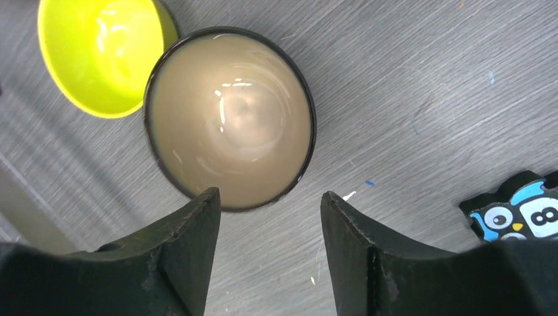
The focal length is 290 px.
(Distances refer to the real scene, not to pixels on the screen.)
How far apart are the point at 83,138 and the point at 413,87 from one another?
33.0 centimetres

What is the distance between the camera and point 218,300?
319 mm

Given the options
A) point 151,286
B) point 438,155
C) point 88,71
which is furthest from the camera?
point 88,71

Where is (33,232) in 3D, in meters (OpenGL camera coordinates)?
(-0.318, -0.093, -0.370)

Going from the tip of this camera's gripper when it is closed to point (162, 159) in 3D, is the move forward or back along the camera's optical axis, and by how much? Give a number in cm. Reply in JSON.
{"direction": "forward", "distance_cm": 6.0}

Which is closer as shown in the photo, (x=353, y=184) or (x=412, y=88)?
(x=412, y=88)

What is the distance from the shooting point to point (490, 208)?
0.675 ft

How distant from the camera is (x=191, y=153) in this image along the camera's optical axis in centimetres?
22.4

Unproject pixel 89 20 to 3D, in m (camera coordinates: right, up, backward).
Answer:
(-0.158, 0.119, -0.238)

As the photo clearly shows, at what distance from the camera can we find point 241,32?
0.574 feet

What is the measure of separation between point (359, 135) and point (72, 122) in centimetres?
30.0

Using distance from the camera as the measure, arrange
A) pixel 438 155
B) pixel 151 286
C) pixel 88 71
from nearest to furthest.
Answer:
pixel 151 286
pixel 438 155
pixel 88 71

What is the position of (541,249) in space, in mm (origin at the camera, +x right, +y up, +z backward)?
(32, -10, -34)

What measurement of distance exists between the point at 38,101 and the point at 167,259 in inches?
13.57

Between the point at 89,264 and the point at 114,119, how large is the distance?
0.289 metres

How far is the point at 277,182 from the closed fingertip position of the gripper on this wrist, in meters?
0.051

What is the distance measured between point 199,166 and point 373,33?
0.166m

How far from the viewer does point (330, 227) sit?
0.123 metres

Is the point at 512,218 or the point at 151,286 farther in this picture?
the point at 512,218

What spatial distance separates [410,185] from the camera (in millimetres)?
233

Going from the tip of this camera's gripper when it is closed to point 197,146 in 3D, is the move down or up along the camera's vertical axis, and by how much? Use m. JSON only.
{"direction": "up", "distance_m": 0.030}

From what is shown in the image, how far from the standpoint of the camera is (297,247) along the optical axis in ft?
0.903

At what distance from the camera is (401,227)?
0.800 feet

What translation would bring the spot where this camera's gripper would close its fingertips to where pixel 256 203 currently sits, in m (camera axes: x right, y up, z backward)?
(-0.010, -0.011, -0.048)

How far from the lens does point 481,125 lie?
209 millimetres

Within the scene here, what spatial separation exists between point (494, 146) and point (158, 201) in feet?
1.015

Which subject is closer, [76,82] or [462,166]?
[462,166]
